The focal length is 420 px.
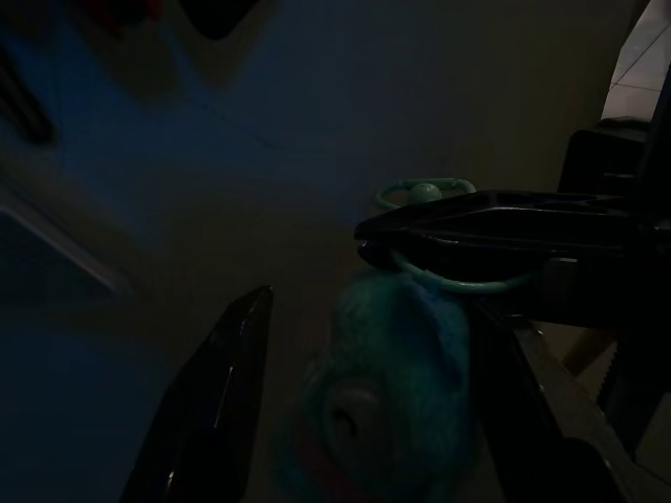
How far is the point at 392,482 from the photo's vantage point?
9.0cm

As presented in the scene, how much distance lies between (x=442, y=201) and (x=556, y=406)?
0.199 ft

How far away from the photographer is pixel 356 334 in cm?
9.7

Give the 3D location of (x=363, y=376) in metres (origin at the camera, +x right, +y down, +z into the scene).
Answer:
(0.006, 0.028, 0.094)

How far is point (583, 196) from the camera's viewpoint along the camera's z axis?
110 mm

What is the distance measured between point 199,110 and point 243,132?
17 mm

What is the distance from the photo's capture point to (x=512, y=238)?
0.100m

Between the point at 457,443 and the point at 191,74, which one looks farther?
the point at 191,74

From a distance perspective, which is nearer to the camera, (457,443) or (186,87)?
(457,443)

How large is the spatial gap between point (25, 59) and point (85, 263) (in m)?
0.055

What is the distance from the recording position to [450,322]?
92 millimetres

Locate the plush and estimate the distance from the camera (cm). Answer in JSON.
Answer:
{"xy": [388, 388], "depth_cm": 9.0}

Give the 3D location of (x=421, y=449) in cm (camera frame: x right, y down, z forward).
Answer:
(1.8, 4.2, 8.7)

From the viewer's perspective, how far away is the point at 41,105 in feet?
0.333

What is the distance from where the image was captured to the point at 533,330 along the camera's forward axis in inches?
3.16

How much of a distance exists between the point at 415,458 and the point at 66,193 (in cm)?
11.2

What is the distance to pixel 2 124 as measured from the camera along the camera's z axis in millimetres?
100
